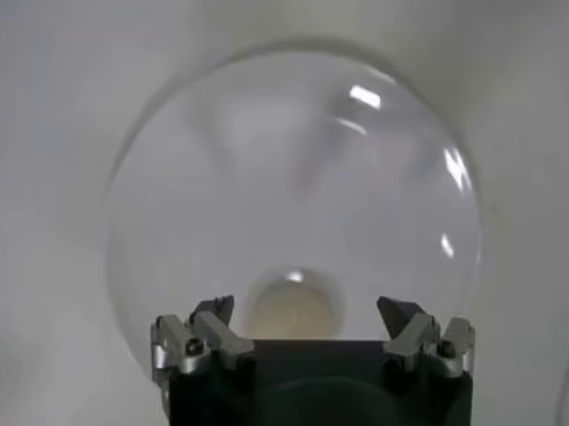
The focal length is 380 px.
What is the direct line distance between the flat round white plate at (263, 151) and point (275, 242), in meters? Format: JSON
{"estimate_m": 0.079}
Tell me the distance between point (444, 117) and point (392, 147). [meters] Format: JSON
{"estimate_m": 0.059}
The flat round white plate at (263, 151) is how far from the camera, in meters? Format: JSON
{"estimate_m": 0.322}
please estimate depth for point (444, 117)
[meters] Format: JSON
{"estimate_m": 0.345}
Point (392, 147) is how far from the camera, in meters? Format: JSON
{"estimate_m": 0.336}
